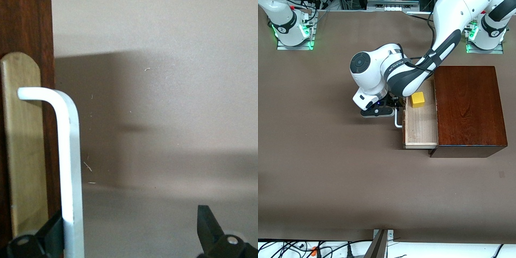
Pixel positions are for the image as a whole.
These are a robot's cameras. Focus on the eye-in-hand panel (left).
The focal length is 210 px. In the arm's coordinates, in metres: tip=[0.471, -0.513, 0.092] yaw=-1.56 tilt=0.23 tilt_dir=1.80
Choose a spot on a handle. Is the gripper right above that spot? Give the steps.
Handle: pixel (68, 161)
Where the gripper would land: (159, 170)
Error right in the image ≈ -0.024 m
Error up in the image ≈ 0.052 m
Image right, in the arm's axes = (cos(yaw), sin(yaw)) = (cos(-1.56), sin(-1.56)) = (0.011, -1.000)
Image up, in the arm's axes = (-sin(yaw), cos(yaw)) = (1.000, 0.011)
Move = error right · image right + error up · image up = -0.024 · (0.011, -1.000) + 0.052 · (1.000, 0.011) = (0.052, 0.025) m
New position = tip + move = (0.471, -0.513) + (0.052, 0.025) = (0.523, -0.488) m
Distance to move = √(0.052² + 0.025²) = 0.058 m
Lined up (within 0.02 m)? 0.058 ≥ 0.02, so no
